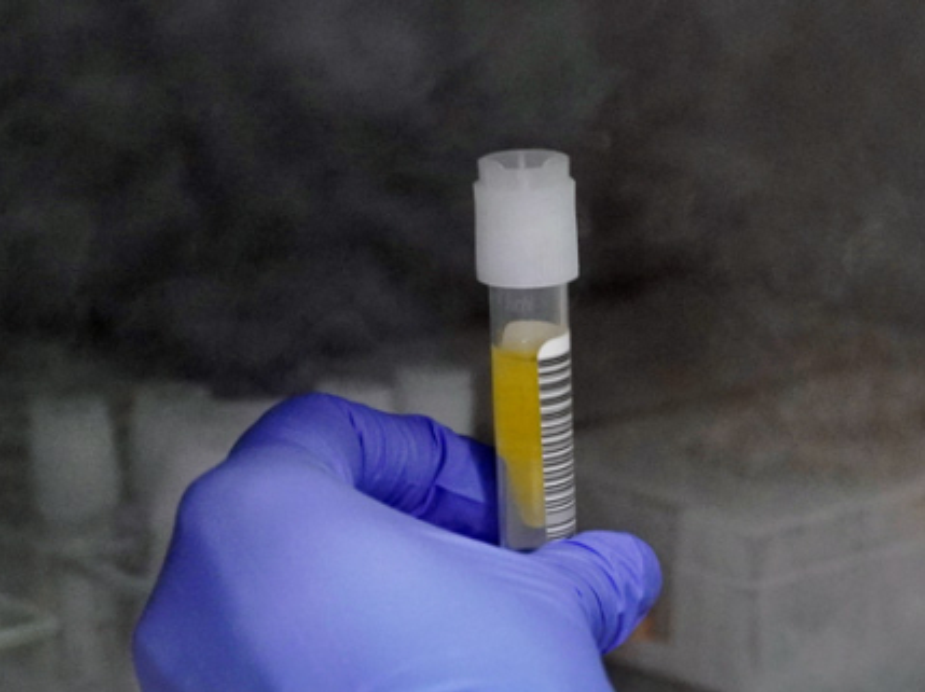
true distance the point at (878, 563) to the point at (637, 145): 12 cm
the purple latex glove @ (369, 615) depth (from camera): 55 cm
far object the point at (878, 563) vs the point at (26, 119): the point at (878, 563)
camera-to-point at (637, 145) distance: 74 cm
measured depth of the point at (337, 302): 70 cm
